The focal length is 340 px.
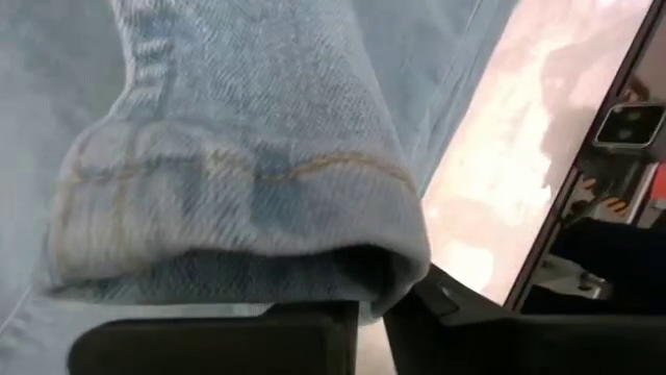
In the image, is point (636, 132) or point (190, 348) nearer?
point (190, 348)

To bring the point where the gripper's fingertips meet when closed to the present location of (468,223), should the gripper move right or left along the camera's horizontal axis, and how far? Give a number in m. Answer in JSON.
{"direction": "right", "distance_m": 0.101}

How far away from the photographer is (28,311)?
158 millimetres

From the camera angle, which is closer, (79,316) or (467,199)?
(79,316)

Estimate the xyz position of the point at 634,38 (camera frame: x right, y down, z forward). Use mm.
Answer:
(299, -153, 334)

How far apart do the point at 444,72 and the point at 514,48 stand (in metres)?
0.090

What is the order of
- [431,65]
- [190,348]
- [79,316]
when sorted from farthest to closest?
[431,65], [79,316], [190,348]

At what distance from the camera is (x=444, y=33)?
23.8 cm

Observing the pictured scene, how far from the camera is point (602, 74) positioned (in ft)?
1.065

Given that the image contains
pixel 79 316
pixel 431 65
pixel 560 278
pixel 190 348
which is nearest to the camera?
pixel 190 348

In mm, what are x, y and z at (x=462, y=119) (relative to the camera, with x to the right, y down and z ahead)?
(96, -54, 254)

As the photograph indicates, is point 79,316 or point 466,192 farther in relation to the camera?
point 466,192

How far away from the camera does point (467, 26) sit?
0.249 m

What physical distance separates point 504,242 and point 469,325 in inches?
11.38

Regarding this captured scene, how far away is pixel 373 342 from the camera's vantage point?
235mm

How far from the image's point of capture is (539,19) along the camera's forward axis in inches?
11.28

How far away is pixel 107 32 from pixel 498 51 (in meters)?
0.272

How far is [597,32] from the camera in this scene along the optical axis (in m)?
0.315

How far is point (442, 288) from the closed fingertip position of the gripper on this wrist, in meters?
0.043

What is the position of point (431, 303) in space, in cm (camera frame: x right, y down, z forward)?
(1.8, 2.1, 6.2)

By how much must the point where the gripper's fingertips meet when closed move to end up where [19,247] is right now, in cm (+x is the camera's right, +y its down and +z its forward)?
(-15.7, 0.7, 4.5)

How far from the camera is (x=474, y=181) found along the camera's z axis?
10.96 inches

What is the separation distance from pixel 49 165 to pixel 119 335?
0.548ft

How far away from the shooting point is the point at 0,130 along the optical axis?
6.00 inches

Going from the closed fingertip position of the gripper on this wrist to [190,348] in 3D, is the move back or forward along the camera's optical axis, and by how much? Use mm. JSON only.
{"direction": "back", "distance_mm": 74}

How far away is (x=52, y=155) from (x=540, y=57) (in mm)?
356
